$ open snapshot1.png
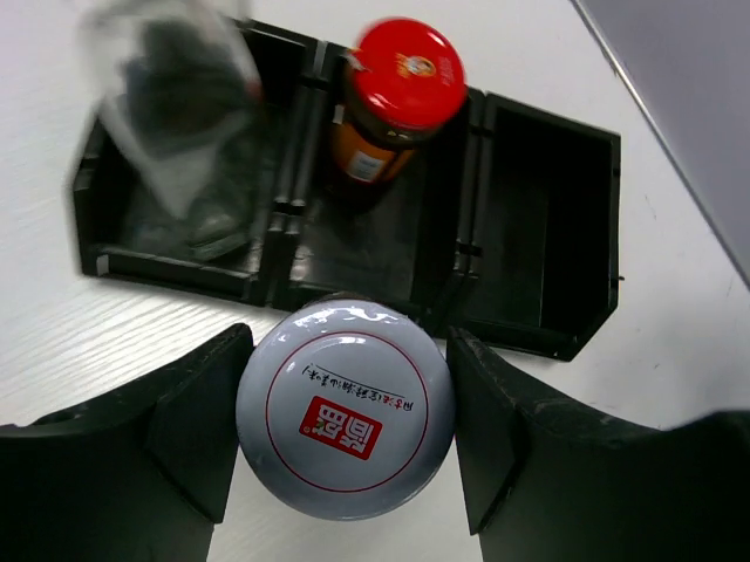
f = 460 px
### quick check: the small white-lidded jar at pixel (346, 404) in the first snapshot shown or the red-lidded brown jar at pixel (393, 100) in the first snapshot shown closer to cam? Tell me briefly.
It looks like the small white-lidded jar is nearer.

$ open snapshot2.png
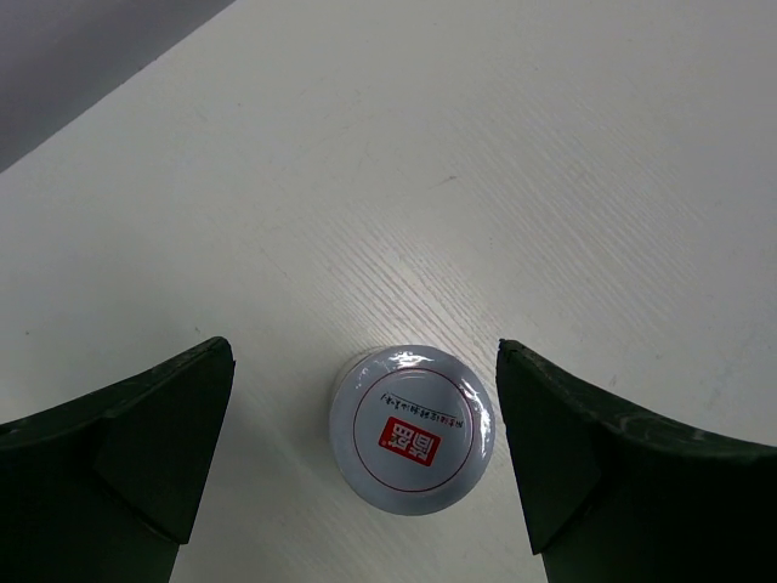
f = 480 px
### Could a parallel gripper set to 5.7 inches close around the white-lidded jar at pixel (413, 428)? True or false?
True.

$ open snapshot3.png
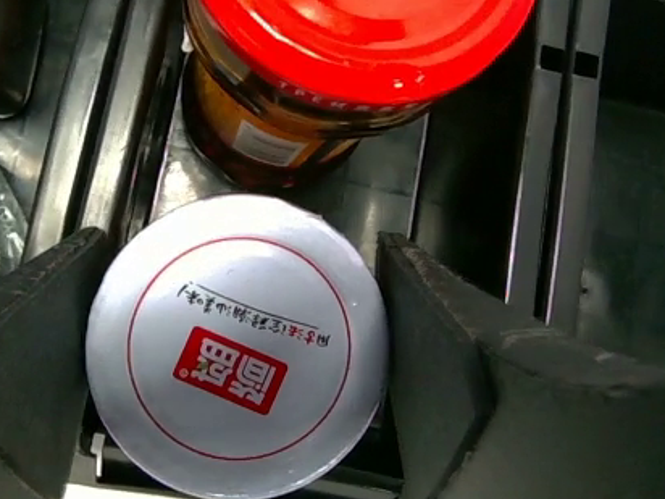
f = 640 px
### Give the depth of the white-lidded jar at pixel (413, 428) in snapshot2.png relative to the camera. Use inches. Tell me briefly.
Roughly 6.7 inches.

